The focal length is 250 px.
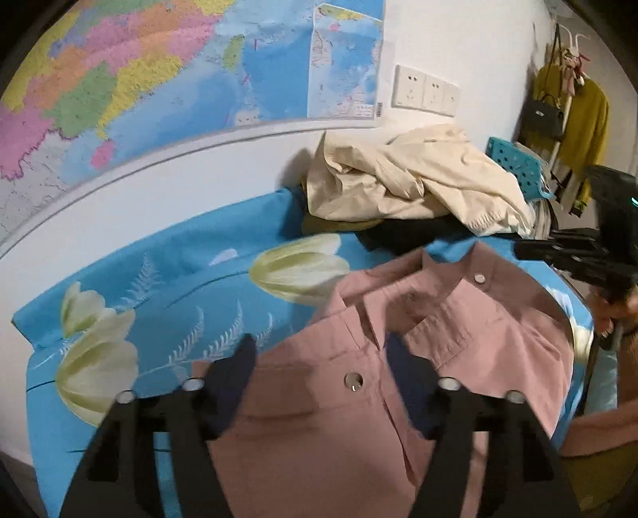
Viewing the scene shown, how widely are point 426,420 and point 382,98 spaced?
45.6 centimetres

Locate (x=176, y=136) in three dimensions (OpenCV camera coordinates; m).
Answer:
(-0.172, -0.163, 0.223)

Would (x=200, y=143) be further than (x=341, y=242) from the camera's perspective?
No

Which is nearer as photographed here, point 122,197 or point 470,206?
point 122,197

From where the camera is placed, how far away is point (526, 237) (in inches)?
14.83

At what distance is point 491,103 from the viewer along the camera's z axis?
0.506 m

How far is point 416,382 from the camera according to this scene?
0.078 meters

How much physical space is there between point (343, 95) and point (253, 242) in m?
0.275

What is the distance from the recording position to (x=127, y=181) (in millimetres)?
217

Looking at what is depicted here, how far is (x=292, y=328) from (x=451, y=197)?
10.88 inches

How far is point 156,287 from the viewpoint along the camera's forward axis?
0.299m

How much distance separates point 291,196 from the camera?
0.364m

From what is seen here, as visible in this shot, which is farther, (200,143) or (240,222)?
(240,222)

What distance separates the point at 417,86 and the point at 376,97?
118mm

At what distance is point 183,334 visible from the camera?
0.768 feet

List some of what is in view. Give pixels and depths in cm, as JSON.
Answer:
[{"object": "blue floral sheet", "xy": [179, 271], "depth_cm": 31.8}]

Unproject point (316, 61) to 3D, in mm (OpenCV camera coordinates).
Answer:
(-5, -293, 247)

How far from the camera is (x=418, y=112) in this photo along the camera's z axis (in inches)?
15.76
